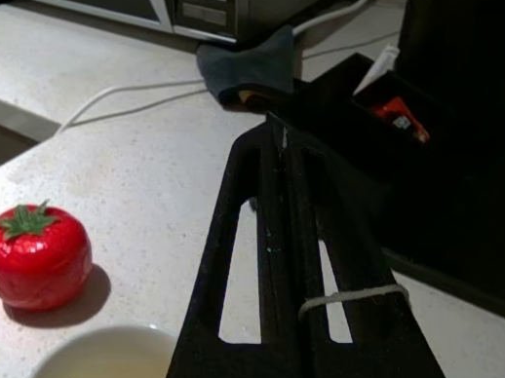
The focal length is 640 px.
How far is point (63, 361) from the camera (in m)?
0.320
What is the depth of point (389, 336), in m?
0.085
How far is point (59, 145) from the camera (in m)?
0.660
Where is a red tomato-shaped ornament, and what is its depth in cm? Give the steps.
Position in the image: (39, 251)
Edges: (33, 205), (40, 310)
Span in the image = sqrt((40 - 33)^2 + (310 - 205)^2) = 105 px
Physical span: about 7.6 cm
Depth = focal length * physical span / span in the image = 640 * 7.6 / 105 = 46.3 cm
